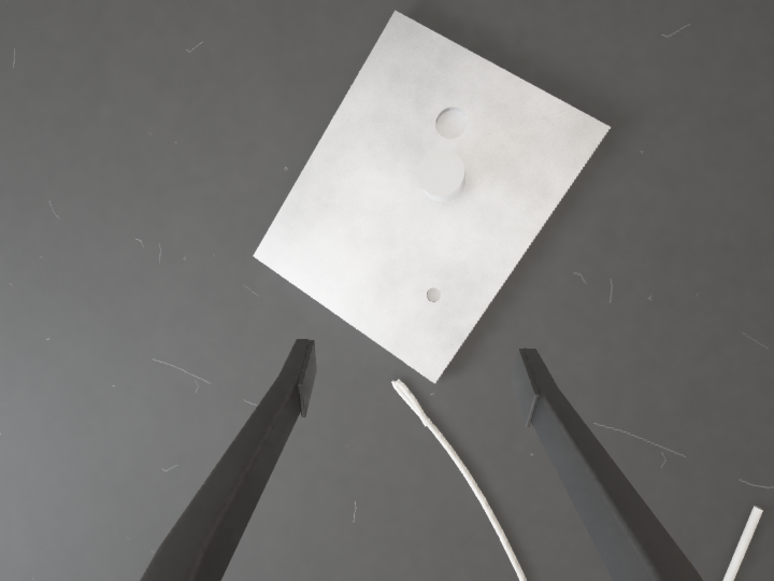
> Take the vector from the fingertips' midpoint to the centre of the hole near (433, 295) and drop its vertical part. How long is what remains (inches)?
Roughly 0.8 in
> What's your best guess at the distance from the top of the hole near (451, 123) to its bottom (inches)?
Roughly 0.2 in
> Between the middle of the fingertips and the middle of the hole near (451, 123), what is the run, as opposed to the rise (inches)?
Roughly 5.0 in
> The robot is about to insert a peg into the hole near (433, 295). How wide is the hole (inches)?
Roughly 0.4 in
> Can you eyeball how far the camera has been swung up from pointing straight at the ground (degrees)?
Roughly 12 deg
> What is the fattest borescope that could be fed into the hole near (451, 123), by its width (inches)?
Roughly 0.8 in
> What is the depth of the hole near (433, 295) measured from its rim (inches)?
Roughly 0.2 in
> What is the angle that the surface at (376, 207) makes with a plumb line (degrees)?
Roughly 90 deg
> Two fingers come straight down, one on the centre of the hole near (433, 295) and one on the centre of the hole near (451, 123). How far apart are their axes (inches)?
Roughly 4.3 in
